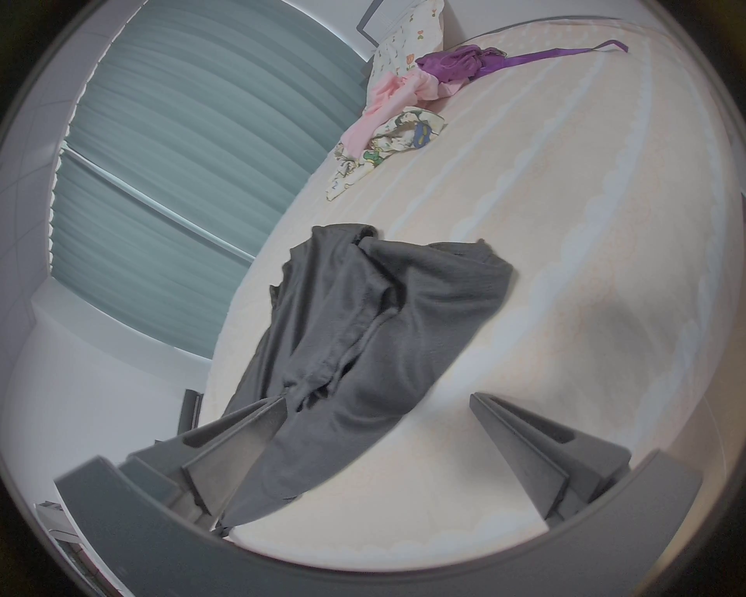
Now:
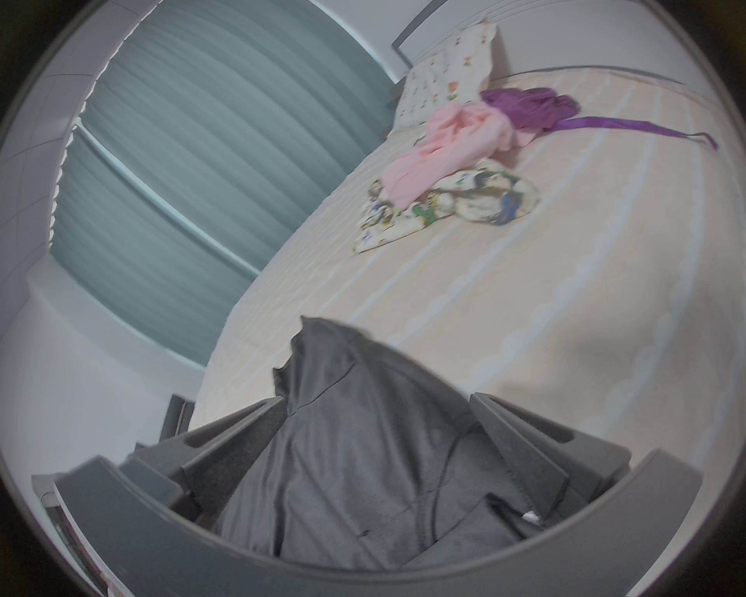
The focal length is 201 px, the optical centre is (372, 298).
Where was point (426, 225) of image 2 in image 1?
[375, 165]
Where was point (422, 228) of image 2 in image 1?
[373, 168]
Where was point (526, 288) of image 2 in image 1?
[427, 173]
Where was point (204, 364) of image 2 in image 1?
[211, 355]
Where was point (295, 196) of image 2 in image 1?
[283, 181]
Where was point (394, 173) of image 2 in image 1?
[348, 133]
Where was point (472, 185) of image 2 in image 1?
[395, 126]
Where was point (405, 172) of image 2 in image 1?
[355, 130]
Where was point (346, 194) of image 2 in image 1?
[326, 168]
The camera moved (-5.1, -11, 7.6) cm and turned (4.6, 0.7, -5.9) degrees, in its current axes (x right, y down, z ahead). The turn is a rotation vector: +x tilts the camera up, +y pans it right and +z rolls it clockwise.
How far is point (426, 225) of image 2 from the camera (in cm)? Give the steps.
Match in image 1: (375, 165)
Lens distortion: too large to triangulate
Depth ~ 27.0 cm
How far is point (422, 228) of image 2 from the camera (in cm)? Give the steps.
Match in image 1: (373, 168)
Lens distortion: too large to triangulate
Depth ~ 27.5 cm
